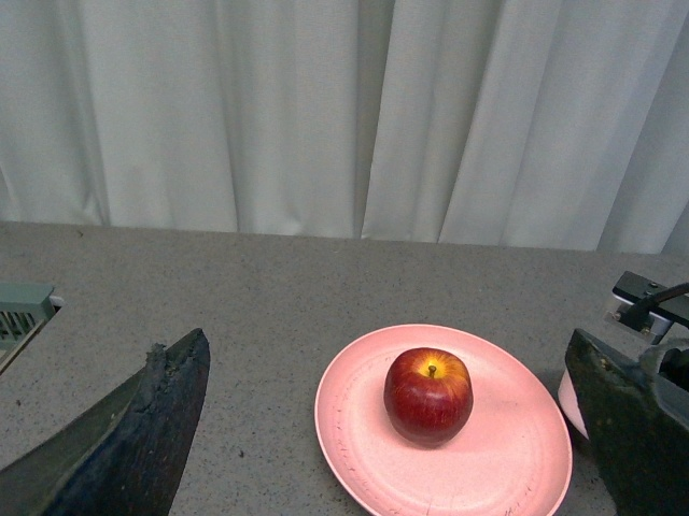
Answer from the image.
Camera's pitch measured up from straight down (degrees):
57°
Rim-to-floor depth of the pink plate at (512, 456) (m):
0.024 m
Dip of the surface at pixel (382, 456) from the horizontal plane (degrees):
2°
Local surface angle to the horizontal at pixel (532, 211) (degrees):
89°
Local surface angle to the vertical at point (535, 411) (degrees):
48°
